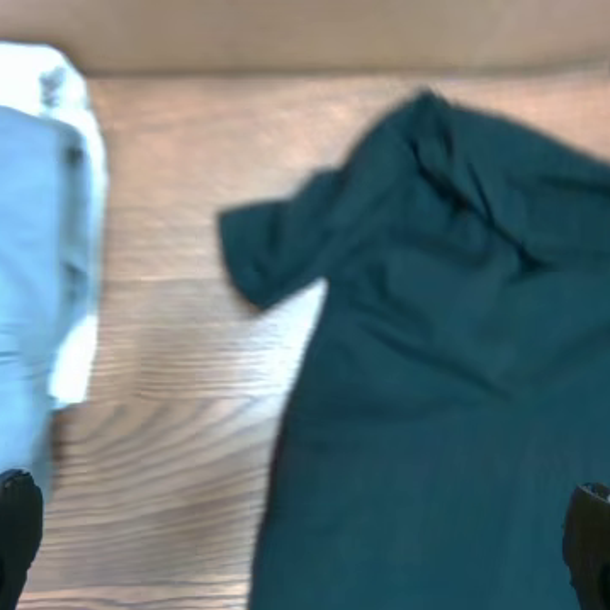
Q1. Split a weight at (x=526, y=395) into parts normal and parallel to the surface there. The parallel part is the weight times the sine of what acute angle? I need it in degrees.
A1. 0

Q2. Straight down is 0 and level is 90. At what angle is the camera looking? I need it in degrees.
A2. 10

